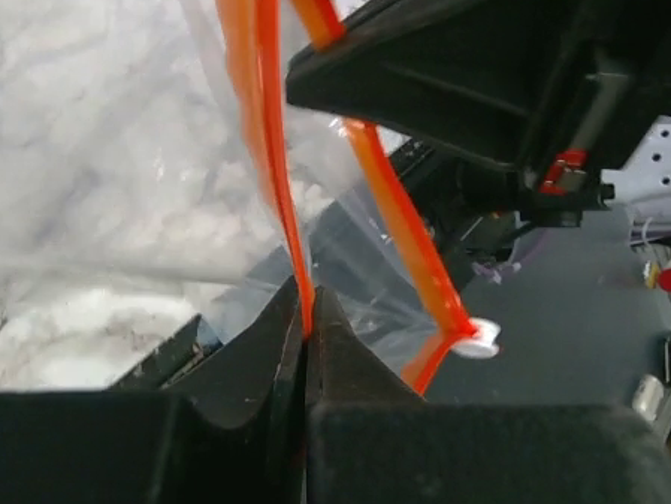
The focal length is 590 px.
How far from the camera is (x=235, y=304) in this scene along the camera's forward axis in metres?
0.423

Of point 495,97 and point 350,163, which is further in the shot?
point 350,163

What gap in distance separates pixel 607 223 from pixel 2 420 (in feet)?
2.655

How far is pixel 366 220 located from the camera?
1.626 feet

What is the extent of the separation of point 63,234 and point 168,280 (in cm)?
7.2

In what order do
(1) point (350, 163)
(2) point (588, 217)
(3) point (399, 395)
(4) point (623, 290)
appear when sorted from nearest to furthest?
(3) point (399, 395) → (1) point (350, 163) → (2) point (588, 217) → (4) point (623, 290)

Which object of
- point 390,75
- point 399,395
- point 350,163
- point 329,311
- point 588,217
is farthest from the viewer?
point 588,217

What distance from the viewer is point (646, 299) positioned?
0.824 meters

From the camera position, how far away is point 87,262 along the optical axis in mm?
354

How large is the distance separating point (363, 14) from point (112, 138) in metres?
0.238

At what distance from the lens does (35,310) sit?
13.23 inches

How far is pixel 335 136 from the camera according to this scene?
472 millimetres

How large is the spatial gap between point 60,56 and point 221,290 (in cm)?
18.1

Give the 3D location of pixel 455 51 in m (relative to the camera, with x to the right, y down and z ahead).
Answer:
(0.035, -0.058, 0.166)

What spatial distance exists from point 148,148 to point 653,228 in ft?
2.184

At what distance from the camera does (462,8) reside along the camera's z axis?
0.151 m

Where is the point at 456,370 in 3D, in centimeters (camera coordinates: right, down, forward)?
(11.7, 11.3, 56.9)

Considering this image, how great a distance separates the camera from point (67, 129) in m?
0.344

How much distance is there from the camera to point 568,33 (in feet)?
0.475

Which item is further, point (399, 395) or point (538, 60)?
point (538, 60)

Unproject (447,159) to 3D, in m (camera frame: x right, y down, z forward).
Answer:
(0.105, -0.087, 0.546)

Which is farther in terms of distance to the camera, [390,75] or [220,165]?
[220,165]

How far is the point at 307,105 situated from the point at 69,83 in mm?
218
